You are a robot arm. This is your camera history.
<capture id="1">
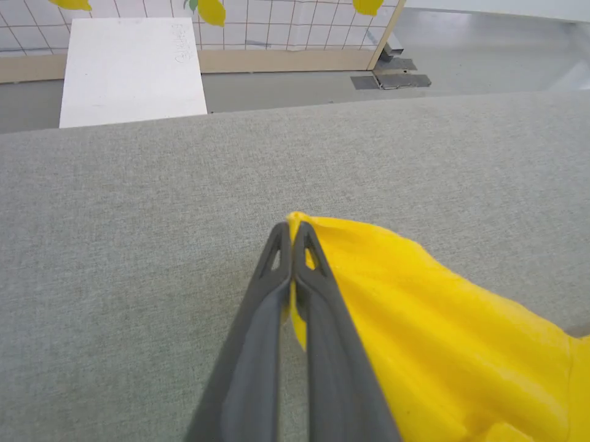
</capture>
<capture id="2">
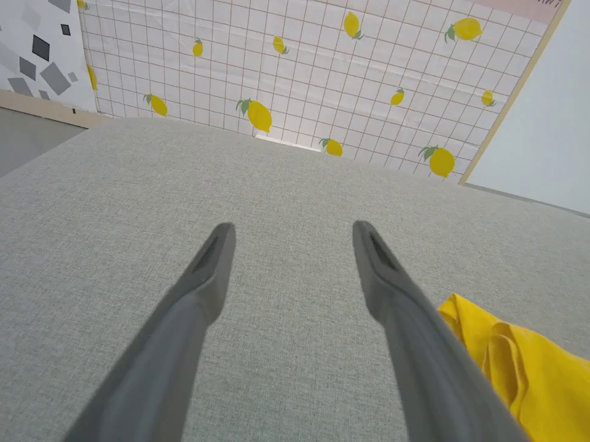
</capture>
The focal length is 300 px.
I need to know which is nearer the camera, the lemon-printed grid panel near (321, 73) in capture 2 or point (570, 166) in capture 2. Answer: the lemon-printed grid panel near (321, 73) in capture 2
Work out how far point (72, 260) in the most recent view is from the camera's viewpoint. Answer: 0.221 metres
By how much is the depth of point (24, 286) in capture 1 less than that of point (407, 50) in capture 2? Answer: 0.628 metres
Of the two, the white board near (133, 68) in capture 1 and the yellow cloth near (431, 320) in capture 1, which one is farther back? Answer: the white board
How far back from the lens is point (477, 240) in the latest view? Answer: 0.333 metres
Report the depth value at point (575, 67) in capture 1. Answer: 1.062 metres
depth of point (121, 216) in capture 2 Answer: 0.263 metres
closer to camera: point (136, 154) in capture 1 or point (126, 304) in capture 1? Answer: point (126, 304) in capture 1
